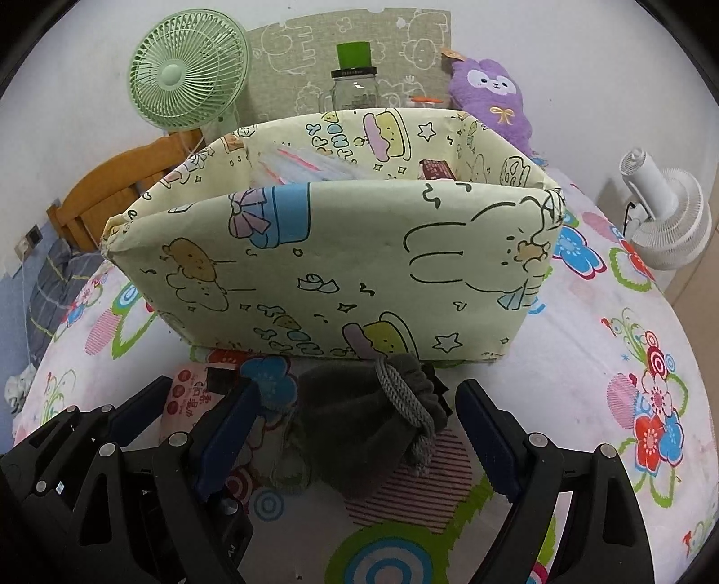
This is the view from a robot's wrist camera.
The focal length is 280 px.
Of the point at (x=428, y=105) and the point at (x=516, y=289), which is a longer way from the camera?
the point at (x=428, y=105)

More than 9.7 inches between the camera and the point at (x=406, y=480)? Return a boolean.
false

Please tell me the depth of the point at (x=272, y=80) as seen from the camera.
15.7 inches

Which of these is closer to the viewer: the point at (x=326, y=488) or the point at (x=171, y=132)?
the point at (x=326, y=488)

